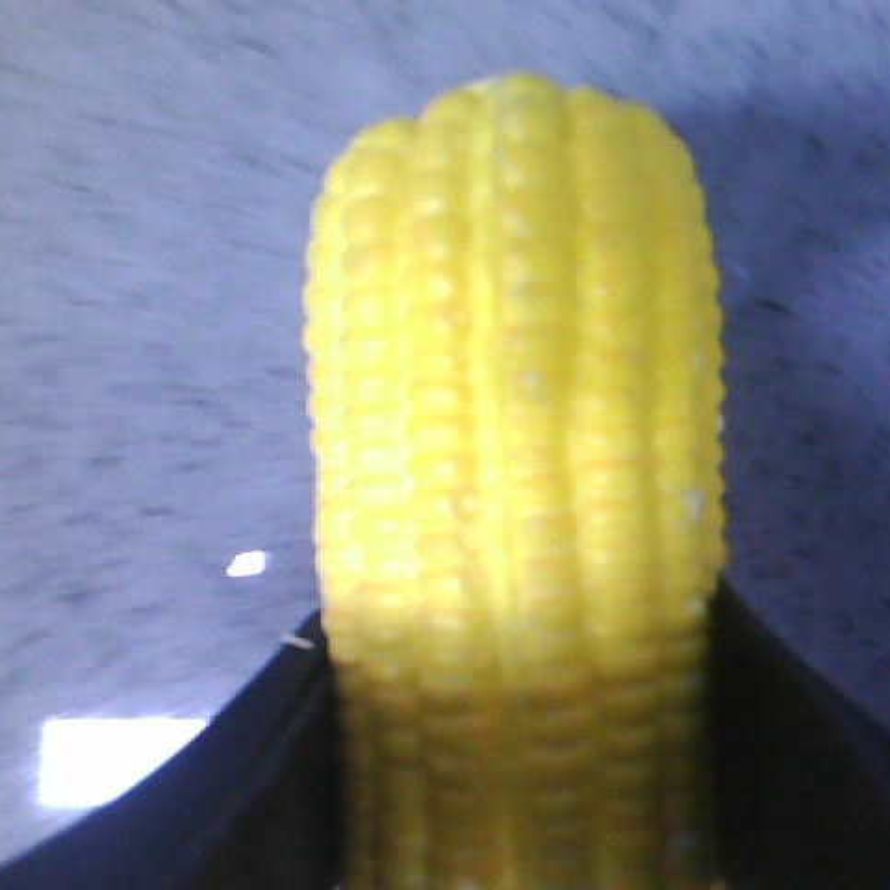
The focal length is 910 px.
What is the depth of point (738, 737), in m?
0.10
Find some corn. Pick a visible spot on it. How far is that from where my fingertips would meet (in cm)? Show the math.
Where the fingertips would meet: pixel (534, 674), depth ~ 11.7 cm
Corn: pixel (510, 334), depth ~ 9.3 cm
Ahead = object depth - fingertip depth = 9.3 - 11.7 = -2.4 cm
Right of the fingertips ~ -0.3 cm
Down from the fingertips ~ -4.1 cm
Straight-line distance = sqrt(ahead**2 + right**2 + down**2) = sqrt((-2.4)**2 + (-0.3)**2 + (-4.1)**2) = 4.8 cm
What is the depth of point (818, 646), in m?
0.17
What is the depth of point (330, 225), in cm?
10.4
